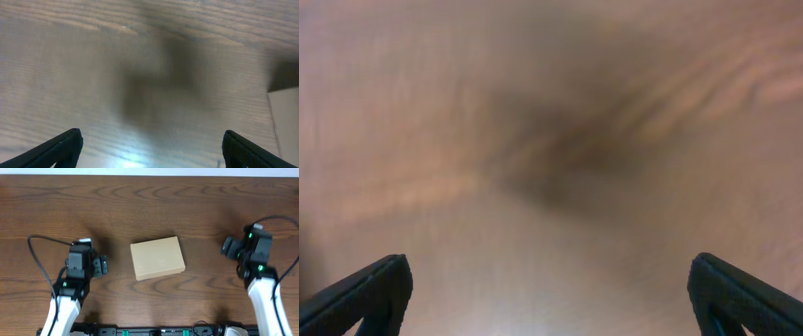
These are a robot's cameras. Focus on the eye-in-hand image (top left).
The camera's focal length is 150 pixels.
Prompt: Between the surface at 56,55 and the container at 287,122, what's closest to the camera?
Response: the container at 287,122

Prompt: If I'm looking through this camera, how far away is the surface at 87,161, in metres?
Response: 0.196 m

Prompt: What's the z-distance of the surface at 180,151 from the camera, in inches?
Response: 7.7 in

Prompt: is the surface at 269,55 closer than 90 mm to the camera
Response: no

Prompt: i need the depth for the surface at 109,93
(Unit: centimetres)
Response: 21.4 cm

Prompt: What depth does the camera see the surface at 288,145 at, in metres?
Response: 0.191 m

